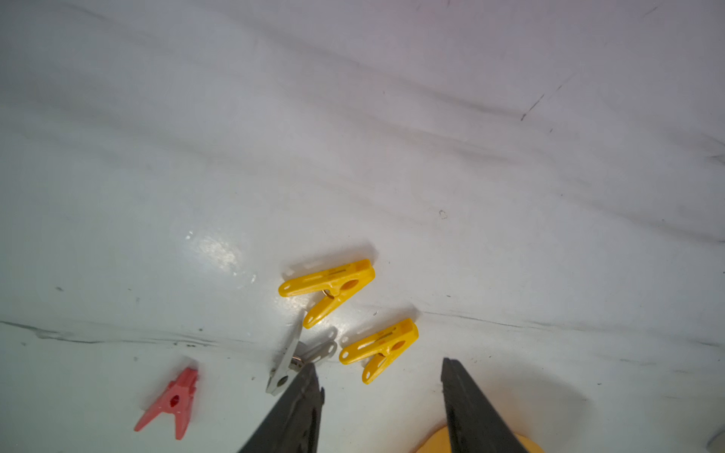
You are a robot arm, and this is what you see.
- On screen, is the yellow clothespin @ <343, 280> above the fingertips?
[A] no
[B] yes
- [B]
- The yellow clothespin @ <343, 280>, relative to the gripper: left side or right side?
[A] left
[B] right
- [A]
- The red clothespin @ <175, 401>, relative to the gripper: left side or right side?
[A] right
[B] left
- [B]
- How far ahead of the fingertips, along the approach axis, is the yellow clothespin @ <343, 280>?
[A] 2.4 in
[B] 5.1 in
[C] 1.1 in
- [A]
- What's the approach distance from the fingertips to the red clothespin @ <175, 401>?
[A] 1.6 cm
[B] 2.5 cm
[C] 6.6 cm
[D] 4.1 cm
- [D]
